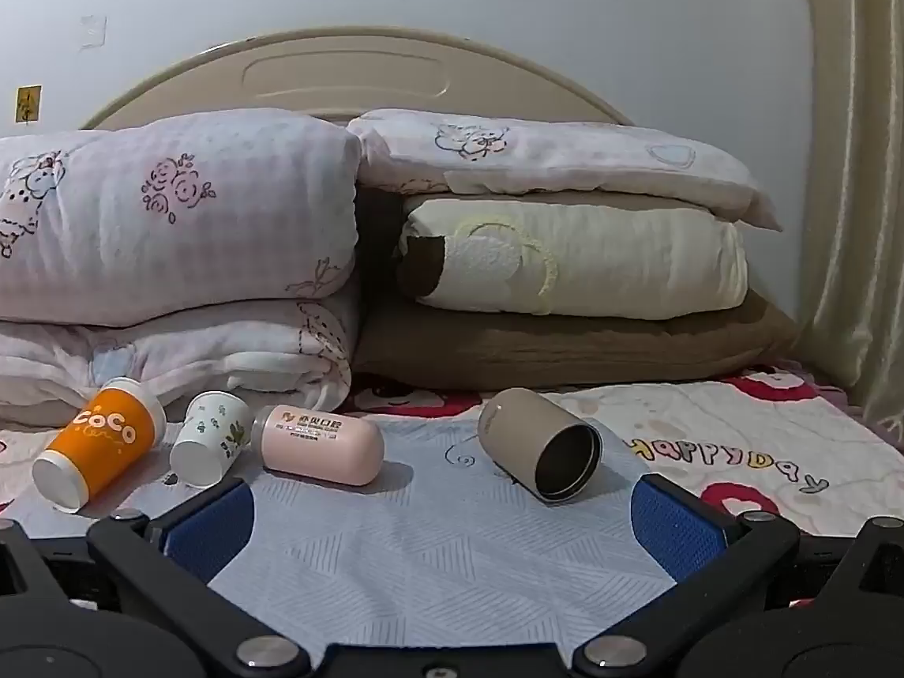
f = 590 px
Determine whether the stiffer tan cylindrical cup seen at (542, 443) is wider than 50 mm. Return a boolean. true
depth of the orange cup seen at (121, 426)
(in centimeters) Depth: 48.9 cm.
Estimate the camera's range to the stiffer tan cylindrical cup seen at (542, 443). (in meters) 0.477 m.
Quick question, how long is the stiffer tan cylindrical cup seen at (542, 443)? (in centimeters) I'd put the stiffer tan cylindrical cup seen at (542, 443) at 11.9 cm.
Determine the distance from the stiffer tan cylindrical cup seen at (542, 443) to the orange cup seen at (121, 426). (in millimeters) They're about 381 mm apart.
